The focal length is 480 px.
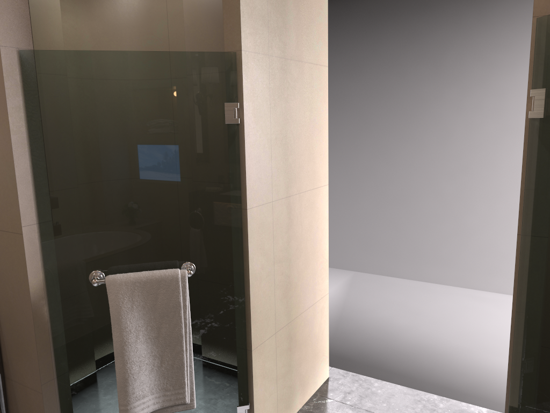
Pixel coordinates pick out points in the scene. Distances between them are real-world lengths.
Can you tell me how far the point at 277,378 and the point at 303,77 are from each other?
1.47 m

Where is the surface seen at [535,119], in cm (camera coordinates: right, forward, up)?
(224, 409, 75)

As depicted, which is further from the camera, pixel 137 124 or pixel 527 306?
pixel 137 124

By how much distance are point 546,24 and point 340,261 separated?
2796 millimetres

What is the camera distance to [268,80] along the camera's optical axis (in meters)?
2.04

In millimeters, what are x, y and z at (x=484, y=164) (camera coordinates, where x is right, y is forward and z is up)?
(1769, 4028, 352)

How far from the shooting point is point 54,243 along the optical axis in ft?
13.2

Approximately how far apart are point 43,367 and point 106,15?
2106mm

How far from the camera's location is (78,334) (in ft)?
14.2

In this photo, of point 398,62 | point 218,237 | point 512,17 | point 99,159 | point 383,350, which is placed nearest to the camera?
point 383,350

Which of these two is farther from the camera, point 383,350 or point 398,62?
point 398,62

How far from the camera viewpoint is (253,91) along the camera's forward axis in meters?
1.95

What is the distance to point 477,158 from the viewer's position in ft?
13.3

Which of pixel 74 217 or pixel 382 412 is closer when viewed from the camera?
pixel 382 412

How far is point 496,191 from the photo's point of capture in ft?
13.2

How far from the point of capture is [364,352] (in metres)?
3.16

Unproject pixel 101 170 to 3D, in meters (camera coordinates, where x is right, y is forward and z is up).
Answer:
(-1.77, 4.85, 0.37)

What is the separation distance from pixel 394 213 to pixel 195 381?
2.54m

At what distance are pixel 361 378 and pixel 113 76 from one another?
3.93 metres

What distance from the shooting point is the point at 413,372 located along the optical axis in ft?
9.49

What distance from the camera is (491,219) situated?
407 cm

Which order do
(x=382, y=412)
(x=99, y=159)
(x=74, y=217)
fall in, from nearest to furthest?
(x=382, y=412) < (x=74, y=217) < (x=99, y=159)

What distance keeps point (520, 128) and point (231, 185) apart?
2.69 metres
